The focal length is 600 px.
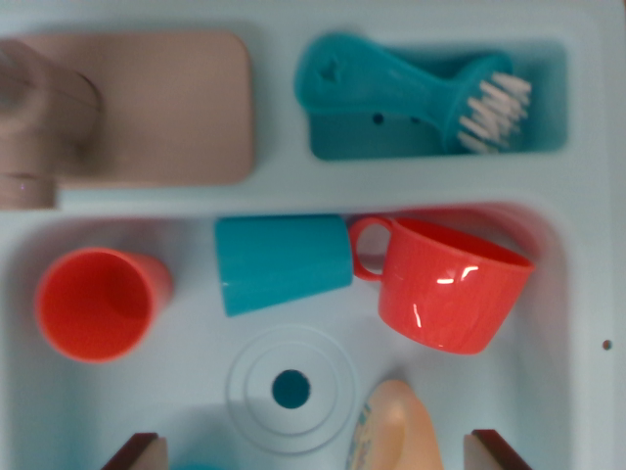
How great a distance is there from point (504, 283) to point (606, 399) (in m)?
0.053

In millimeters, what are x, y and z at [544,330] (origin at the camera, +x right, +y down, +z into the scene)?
(89, 35, 236)

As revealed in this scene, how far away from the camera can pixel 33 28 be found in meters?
0.200

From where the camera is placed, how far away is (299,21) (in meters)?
0.202

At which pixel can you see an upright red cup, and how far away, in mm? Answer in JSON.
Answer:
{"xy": [98, 304], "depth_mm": 252}

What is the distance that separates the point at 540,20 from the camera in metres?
0.209

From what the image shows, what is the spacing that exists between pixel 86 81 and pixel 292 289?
4.24 inches

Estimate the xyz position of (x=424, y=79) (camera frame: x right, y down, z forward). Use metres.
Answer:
(0.038, -0.057, 0.213)

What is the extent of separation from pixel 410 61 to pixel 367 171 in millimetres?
45

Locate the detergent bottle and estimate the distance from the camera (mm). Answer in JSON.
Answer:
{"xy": [396, 431], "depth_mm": 227}

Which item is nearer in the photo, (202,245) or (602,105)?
(602,105)

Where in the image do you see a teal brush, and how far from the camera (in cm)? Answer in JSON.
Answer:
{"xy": [411, 93], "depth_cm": 21.6}

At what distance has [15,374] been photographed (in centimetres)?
21.2

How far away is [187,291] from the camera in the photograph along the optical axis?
0.267m

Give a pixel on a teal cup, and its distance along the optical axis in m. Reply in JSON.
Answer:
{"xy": [282, 262], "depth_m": 0.236}

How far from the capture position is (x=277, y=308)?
0.890ft

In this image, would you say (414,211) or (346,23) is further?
(414,211)

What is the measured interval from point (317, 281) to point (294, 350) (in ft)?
0.156

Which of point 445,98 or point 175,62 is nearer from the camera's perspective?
point 175,62

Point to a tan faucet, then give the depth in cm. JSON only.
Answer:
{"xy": [39, 117], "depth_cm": 15.1}

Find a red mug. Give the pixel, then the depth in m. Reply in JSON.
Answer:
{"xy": [445, 286], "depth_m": 0.225}

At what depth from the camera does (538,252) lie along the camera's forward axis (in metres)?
0.233

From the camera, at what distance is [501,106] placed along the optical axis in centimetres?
22.1
